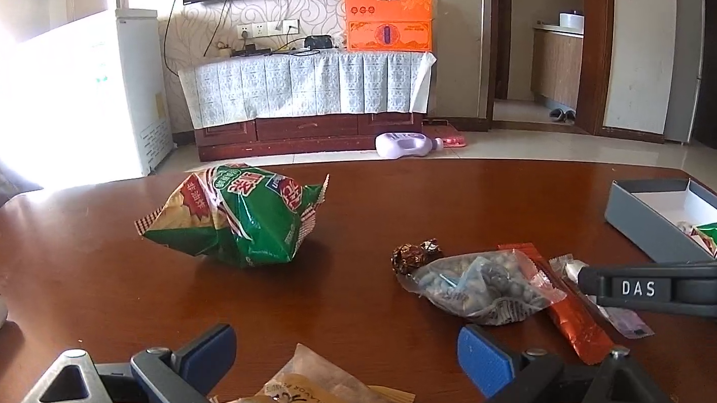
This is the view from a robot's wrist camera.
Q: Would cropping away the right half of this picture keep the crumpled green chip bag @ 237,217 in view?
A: yes
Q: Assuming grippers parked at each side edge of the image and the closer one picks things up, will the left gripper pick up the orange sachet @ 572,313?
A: no
